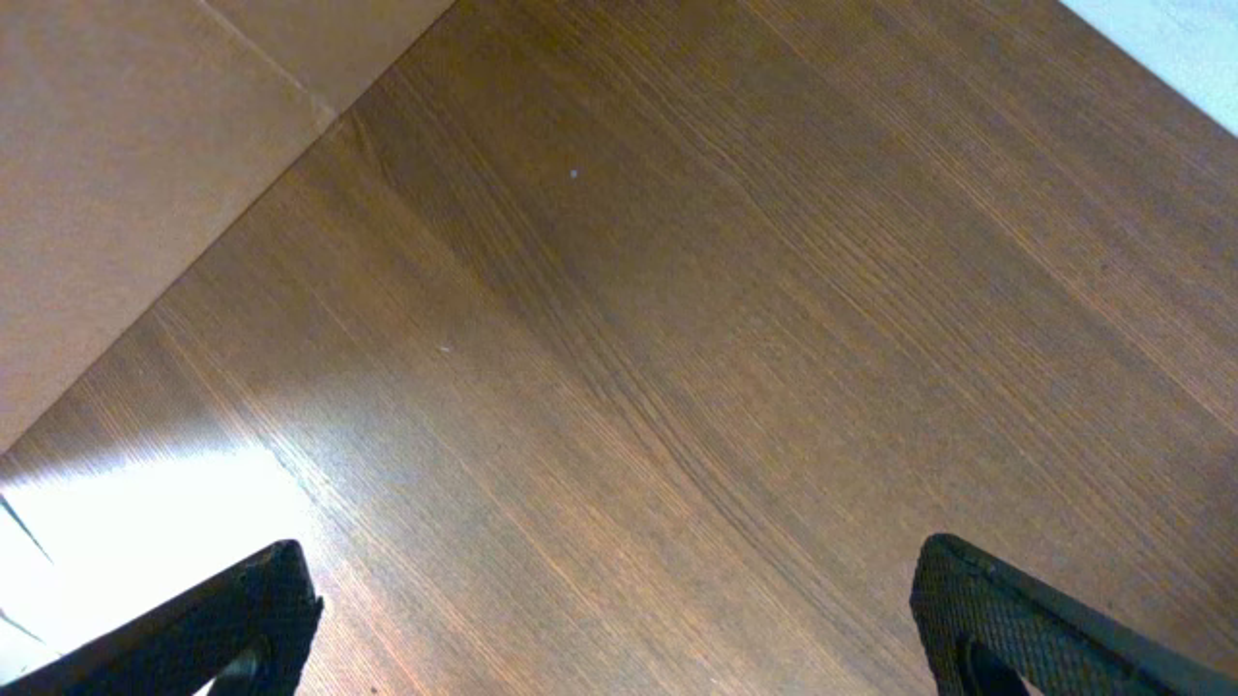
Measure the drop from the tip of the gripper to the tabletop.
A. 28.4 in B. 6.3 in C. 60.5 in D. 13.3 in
D.
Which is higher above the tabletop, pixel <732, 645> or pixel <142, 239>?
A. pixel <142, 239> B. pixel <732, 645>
A.
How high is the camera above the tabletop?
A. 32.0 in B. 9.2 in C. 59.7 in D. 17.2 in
D.
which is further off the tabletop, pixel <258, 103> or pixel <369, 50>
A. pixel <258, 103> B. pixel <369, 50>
A.
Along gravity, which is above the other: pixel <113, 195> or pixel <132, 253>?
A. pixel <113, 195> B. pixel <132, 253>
A.
